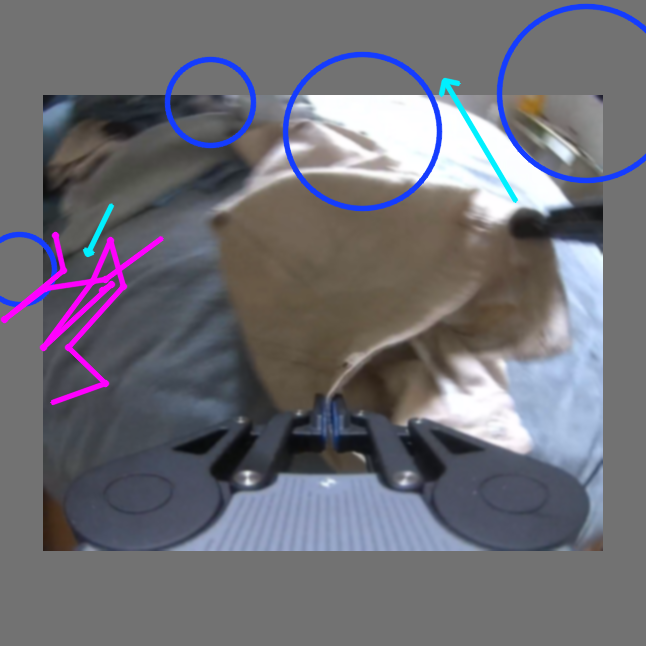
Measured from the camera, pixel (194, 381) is 8.1 inches away.
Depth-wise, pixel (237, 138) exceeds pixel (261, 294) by 7.9 inches.
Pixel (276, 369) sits 6.7 inches from the camera.
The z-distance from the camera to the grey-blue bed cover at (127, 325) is 8.9 inches.
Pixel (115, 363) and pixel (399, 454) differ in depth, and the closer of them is pixel (399, 454).
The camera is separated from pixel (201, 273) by 10.1 inches.
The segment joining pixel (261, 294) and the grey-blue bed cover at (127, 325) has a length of 7.1 inches.
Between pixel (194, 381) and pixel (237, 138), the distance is 15.7 inches.
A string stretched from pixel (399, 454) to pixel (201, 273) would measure 10.1 inches.
